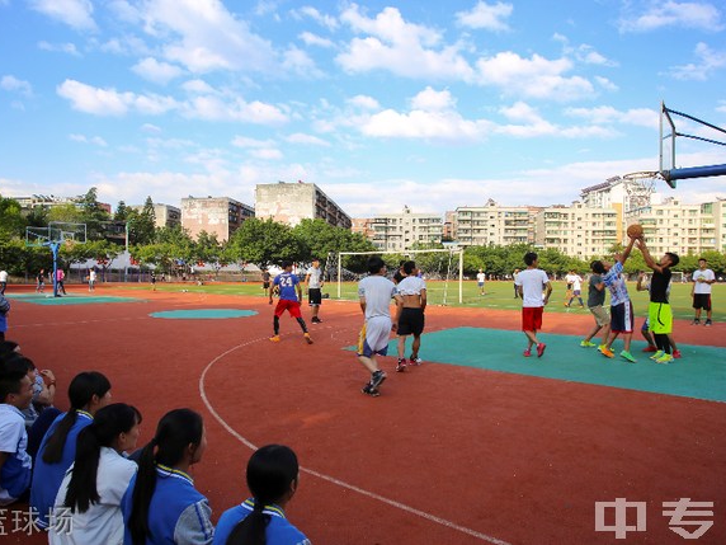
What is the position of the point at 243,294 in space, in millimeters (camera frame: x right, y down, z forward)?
(-8281, 1504, 34502)

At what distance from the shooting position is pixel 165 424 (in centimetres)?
258

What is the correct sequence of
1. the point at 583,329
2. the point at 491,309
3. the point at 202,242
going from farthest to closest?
1. the point at 202,242
2. the point at 491,309
3. the point at 583,329

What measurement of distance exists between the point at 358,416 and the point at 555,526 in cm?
293

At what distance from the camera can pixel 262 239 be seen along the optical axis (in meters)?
65.0

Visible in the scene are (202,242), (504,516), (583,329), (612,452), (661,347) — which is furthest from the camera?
(202,242)

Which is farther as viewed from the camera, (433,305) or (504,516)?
(433,305)

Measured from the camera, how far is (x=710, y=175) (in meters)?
8.84

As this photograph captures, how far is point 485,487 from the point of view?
414 centimetres

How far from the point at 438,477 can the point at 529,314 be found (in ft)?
19.5

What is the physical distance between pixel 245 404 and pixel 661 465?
4829mm

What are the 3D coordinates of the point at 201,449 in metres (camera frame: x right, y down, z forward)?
(-0.87, 0.96, 2.71)

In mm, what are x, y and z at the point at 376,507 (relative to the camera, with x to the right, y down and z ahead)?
(106, 1830, 3852)

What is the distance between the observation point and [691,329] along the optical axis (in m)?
14.4

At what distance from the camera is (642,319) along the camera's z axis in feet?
58.1

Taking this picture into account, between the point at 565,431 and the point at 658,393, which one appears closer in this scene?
the point at 565,431

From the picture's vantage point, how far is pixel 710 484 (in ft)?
13.7

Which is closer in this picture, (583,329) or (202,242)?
(583,329)

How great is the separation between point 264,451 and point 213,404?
15.8 ft

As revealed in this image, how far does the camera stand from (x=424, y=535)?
3446 mm

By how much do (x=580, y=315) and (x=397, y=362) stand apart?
1259 cm

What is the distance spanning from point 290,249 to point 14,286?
3068 cm

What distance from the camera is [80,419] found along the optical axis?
3.32 m
